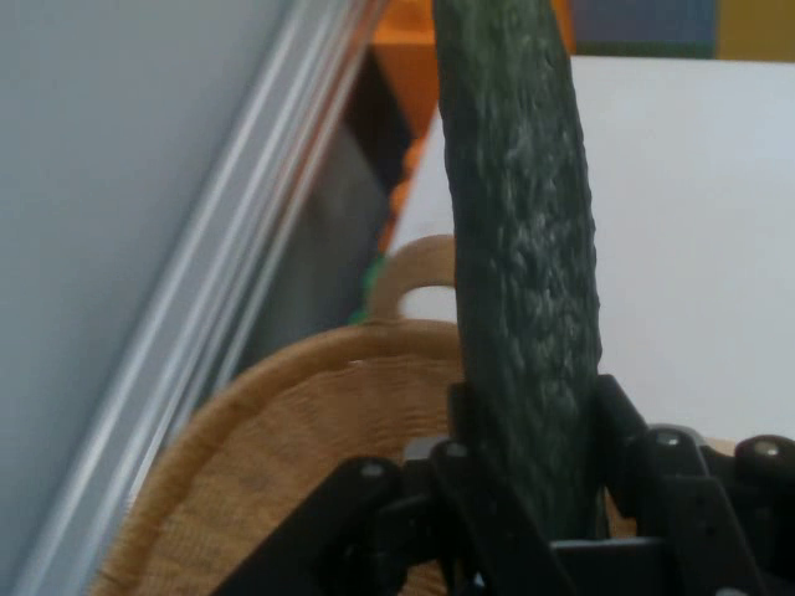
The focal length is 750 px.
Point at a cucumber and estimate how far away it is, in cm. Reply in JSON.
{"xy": [514, 152], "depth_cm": 15.5}
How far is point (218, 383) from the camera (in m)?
0.573
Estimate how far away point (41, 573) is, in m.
0.481
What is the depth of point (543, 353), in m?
0.158
